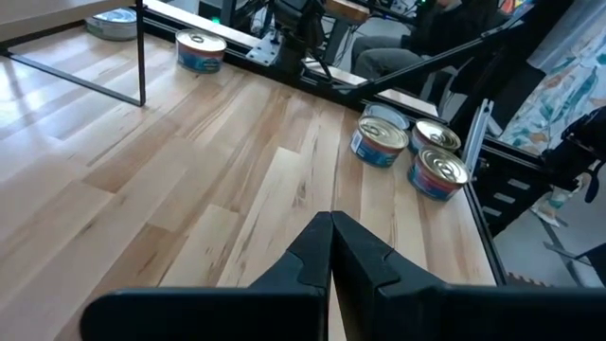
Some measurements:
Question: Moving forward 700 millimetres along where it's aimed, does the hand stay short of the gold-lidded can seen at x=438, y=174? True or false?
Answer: False.

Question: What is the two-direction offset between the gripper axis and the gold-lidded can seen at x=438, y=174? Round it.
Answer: Right by 18 centimetres and down by 10 centimetres.

